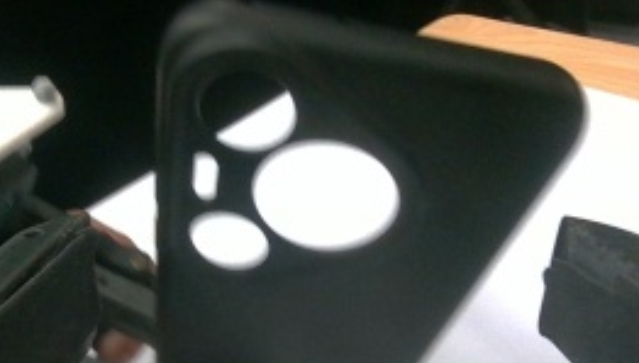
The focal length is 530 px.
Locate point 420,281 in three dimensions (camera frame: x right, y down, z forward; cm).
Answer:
(2.4, 2.4, 12.9)

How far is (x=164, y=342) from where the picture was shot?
150mm

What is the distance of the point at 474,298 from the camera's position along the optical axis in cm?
30.5

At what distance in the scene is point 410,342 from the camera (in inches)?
5.66

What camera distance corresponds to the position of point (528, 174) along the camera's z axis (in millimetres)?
110

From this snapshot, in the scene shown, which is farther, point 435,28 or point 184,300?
point 435,28

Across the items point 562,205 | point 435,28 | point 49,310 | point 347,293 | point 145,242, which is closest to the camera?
point 49,310

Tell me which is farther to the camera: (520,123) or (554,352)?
(554,352)

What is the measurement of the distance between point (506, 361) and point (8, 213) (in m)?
0.24

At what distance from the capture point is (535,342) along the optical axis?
276mm

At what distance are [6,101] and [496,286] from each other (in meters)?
0.26

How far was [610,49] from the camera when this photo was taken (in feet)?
1.63

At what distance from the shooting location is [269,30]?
0.10 m

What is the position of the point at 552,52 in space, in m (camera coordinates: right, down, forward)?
(0.211, -0.117, 0.517)

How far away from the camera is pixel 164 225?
0.12 metres

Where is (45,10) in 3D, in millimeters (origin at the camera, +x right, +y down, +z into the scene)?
(-417, -260, 781)

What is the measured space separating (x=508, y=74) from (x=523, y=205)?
2.9cm

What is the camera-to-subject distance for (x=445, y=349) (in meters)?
0.28

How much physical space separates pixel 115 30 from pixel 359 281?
0.88 metres

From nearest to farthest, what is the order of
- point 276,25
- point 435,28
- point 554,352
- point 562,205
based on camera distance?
1. point 276,25
2. point 554,352
3. point 562,205
4. point 435,28

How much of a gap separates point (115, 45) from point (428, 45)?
0.90 metres

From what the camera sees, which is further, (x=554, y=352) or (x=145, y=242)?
(x=145, y=242)

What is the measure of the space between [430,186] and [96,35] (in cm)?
87.7
